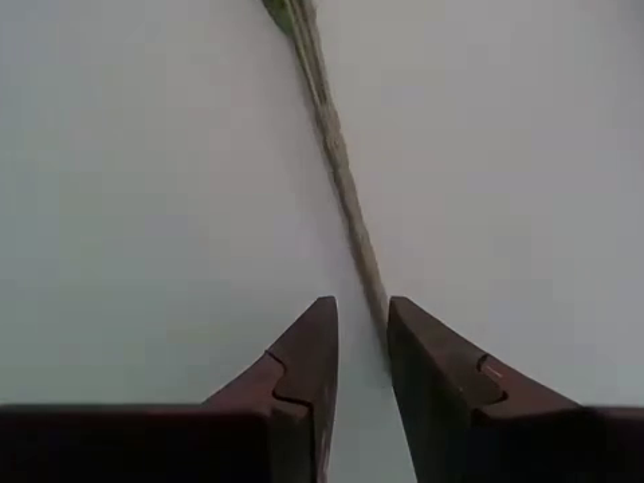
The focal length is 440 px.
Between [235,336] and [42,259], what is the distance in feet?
0.212

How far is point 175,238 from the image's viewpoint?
13.7cm

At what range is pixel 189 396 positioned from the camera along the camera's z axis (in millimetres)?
128

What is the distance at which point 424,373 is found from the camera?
2.93 inches

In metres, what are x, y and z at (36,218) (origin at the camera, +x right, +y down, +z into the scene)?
(-0.090, -0.007, 0.136)

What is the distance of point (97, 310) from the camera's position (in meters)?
0.132

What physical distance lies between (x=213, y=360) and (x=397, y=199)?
0.077m

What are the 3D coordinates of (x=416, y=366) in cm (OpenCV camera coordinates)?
(1.7, 2.3, 7.8)

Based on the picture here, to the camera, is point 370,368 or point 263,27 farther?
point 263,27

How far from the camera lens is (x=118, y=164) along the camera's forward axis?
0.141 meters

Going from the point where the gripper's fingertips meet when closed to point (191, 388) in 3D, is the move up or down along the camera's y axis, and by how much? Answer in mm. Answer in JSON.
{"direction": "down", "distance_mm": 25}

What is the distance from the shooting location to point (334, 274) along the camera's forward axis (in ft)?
0.450

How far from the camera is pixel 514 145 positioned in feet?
0.485

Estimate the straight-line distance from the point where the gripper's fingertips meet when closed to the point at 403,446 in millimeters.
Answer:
48

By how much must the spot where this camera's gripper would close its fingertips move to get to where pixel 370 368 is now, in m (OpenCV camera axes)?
(0.004, 0.020, 0.023)

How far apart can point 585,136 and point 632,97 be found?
2.4cm

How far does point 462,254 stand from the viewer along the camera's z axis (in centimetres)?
14.0

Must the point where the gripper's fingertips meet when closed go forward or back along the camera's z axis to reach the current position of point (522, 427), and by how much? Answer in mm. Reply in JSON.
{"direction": "back", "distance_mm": 63}

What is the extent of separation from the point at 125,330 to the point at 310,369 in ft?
0.281

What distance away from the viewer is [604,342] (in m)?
0.136

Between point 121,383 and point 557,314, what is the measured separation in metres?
0.136

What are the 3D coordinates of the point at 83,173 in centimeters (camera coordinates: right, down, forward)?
(-7.7, -2.2, 13.9)

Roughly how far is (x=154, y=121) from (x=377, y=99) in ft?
0.246

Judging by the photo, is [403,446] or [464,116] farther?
[464,116]
